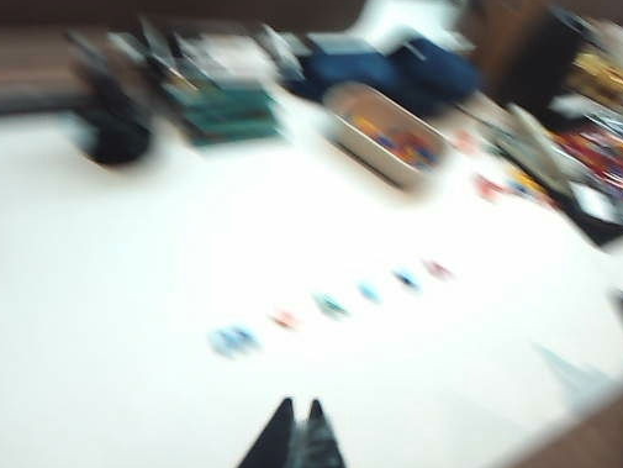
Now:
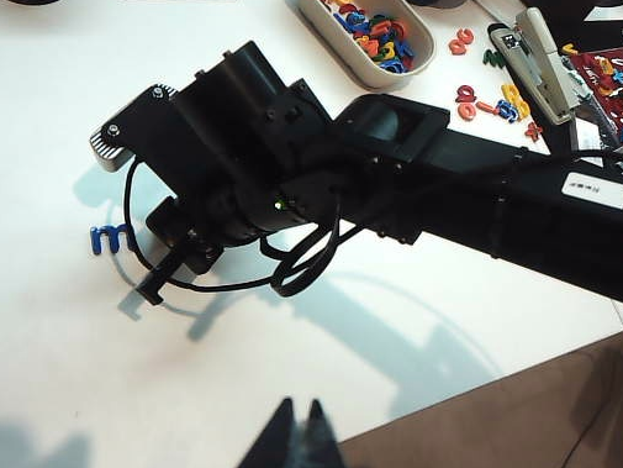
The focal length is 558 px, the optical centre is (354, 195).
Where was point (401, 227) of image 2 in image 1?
moved
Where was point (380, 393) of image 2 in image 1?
[497, 440]
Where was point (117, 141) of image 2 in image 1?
moved
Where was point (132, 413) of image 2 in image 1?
out of view
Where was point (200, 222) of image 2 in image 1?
moved
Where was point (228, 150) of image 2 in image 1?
moved
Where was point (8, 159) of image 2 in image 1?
[141, 290]
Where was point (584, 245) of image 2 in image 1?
moved
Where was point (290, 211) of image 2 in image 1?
moved
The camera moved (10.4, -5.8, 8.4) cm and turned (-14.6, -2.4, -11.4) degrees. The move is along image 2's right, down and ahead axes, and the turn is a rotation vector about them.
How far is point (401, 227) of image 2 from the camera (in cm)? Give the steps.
In image 1: it moved, so can't triangulate
Depth: about 29.9 cm
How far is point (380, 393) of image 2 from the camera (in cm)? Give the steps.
In image 1: (497, 440)
Lens distortion: small
With the camera's turn undone = (497, 440) rotated by (14.6, 2.4, 11.4) degrees = (475, 310)
Shift in x = 475 - 380 = 95 px
Pixels from centre = 475 - 354 = 121 px
Depth = (focal length * move right - pixels from centre * move ahead) / shift = (558 * 10.4 - 121 * 8.4) / 95 = (5803.2 - 1016.4) / 95 = 4786.8 / 95 = 50.4 cm
